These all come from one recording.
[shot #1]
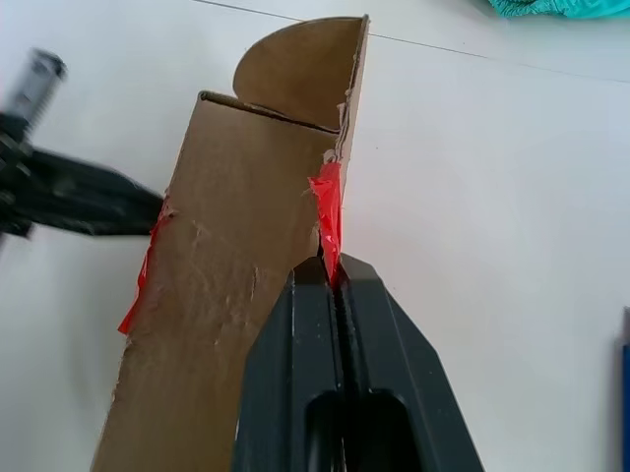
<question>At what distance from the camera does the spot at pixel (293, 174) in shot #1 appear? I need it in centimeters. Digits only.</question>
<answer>13.6</answer>
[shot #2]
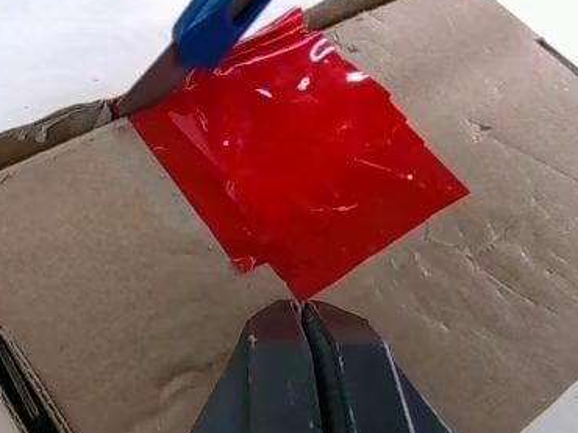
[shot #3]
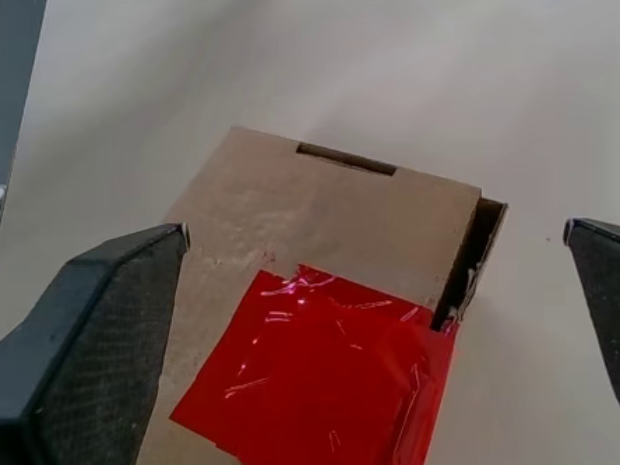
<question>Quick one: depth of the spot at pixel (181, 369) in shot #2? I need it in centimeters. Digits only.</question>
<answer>9.4</answer>
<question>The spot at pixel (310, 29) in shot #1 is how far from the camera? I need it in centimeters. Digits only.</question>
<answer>11.9</answer>
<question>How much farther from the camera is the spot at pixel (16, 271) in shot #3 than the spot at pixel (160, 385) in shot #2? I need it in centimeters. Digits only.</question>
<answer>15.6</answer>
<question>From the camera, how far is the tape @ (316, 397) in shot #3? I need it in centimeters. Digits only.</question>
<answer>12.8</answer>
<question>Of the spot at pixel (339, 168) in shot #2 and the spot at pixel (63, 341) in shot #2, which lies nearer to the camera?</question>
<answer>spot at pixel (63, 341) in shot #2</answer>
